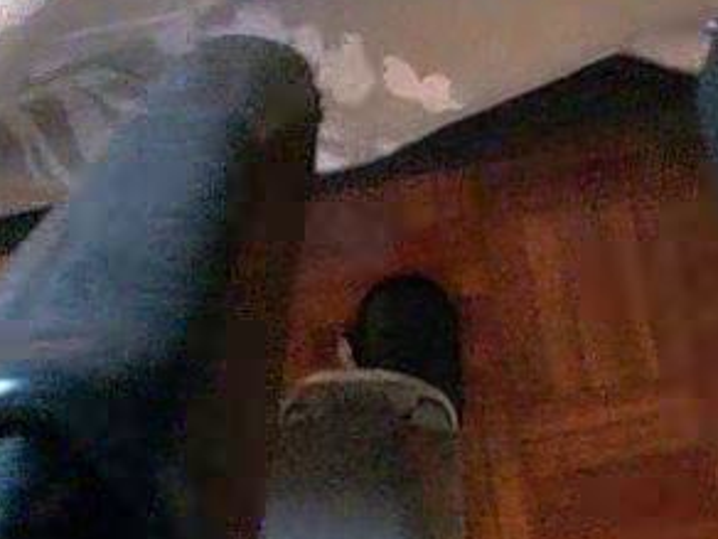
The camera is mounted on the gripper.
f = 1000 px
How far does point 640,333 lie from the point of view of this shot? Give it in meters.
0.691 m

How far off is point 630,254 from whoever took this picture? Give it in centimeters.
68.5 cm

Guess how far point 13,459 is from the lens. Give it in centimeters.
6.3 cm

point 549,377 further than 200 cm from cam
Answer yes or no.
no

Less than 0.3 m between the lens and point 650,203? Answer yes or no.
no

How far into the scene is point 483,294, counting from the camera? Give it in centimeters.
70.2 cm

